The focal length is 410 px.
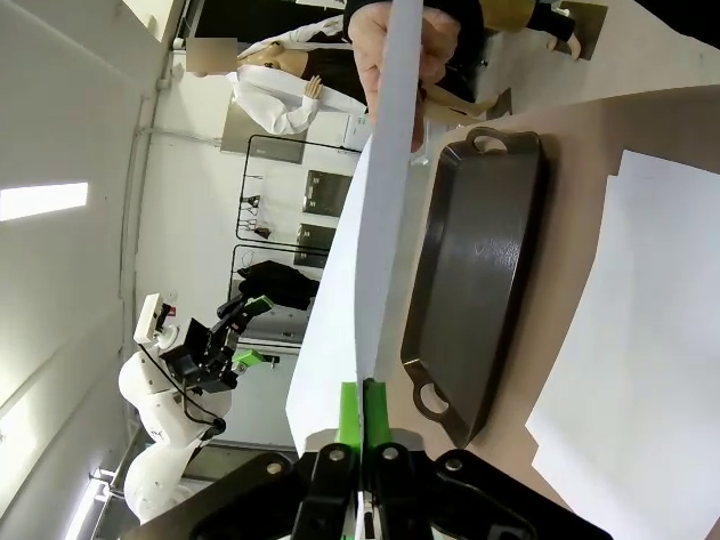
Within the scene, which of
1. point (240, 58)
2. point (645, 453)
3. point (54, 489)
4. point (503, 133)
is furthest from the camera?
point (54, 489)

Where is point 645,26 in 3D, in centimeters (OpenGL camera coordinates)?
(106.3, 92.2, -108.0)

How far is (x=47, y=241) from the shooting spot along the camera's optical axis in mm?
2333

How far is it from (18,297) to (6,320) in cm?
19.6

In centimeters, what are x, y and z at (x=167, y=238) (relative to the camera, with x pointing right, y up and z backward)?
(-203.8, 34.8, -404.3)

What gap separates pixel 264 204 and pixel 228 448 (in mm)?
2924

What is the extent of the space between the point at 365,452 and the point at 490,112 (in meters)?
2.413

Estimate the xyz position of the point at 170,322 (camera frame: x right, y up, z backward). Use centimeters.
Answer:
(-27.7, -7.5, -55.7)

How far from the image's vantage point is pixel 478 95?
8.067ft

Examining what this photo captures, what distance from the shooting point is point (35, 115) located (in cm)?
190.0

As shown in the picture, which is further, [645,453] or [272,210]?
[272,210]

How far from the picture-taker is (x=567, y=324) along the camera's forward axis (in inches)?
14.21

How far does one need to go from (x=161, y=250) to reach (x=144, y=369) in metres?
3.971

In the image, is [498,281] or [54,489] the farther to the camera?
[54,489]

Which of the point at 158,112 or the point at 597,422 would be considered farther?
the point at 158,112

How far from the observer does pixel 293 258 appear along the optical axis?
4.295 m

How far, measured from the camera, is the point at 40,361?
230.1cm

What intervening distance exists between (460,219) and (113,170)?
367.0 centimetres

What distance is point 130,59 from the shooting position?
2.983 metres

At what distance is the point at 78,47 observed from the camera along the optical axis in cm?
212.1

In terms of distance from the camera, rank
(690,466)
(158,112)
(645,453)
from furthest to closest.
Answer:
(158,112), (645,453), (690,466)

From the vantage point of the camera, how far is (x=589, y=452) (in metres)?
0.298

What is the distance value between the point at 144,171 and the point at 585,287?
4.402 meters
